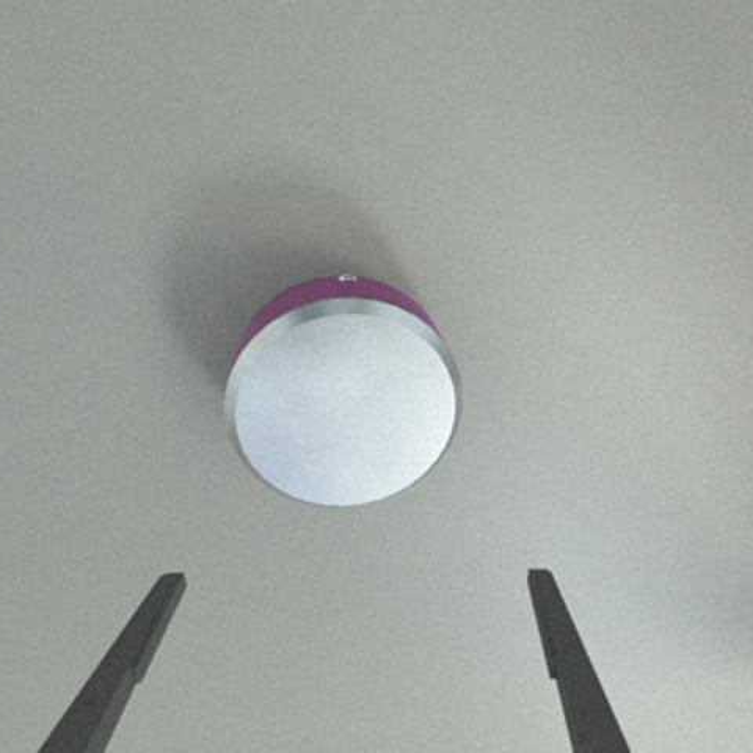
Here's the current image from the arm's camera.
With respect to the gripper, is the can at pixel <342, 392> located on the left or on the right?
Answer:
Left
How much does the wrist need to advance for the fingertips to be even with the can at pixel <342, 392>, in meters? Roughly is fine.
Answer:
About 0.07 meters
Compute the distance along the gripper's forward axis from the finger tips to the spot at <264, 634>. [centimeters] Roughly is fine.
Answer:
About 10 centimeters
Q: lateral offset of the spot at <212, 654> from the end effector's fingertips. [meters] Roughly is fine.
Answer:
Left 0.09 meters
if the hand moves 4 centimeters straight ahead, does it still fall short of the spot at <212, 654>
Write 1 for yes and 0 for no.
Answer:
1
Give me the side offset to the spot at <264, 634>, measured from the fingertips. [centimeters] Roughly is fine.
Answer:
Left 6 centimeters
